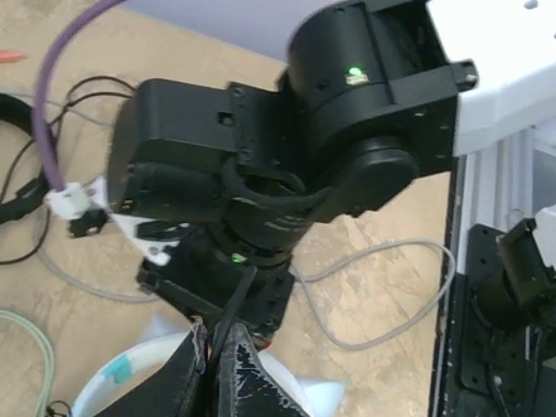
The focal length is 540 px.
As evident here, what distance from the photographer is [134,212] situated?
0.858 feet

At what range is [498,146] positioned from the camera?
28.68 inches

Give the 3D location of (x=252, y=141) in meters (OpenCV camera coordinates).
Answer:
(-0.012, -0.030, 0.254)

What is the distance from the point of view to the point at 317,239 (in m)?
0.594

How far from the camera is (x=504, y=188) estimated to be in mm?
692

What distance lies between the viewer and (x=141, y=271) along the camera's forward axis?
340mm

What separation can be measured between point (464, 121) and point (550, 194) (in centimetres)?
53.6

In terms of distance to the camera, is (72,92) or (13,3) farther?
(13,3)

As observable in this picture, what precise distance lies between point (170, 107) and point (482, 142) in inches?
5.60

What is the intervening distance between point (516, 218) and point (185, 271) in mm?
480

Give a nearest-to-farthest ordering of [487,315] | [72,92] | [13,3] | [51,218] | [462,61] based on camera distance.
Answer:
[462,61]
[51,218]
[487,315]
[72,92]
[13,3]

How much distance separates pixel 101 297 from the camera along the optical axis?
1.652 feet

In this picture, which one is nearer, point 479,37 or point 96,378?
point 479,37

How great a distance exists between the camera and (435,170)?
10.35 inches

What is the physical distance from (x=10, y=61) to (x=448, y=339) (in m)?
0.577

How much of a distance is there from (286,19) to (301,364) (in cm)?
43.3

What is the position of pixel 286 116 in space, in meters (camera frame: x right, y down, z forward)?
(0.004, -0.045, 0.271)

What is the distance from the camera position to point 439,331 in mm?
575

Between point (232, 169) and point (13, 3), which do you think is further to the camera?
point (13, 3)

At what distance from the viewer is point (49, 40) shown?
0.649 metres

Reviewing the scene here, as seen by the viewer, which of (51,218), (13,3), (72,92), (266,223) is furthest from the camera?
(13,3)

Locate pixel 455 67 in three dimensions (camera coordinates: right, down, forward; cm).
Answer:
(7.2, -5.7, 22.9)

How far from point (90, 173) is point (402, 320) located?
365 mm
